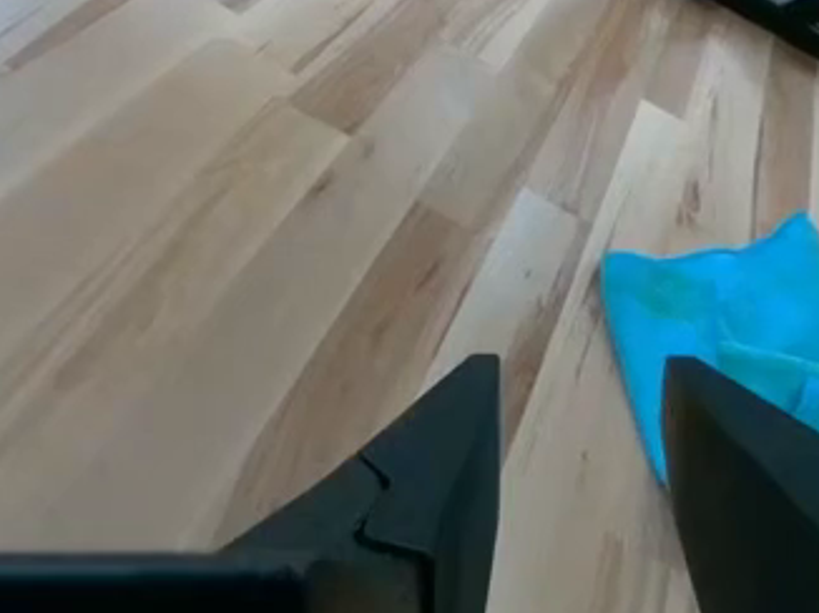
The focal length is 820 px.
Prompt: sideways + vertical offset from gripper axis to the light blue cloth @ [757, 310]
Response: It's 11.5 centimetres to the right and 12.0 centimetres down.

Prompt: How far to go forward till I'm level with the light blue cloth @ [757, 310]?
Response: Still 30.2 centimetres.

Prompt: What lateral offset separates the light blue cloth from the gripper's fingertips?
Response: It's 11.5 centimetres to the right.

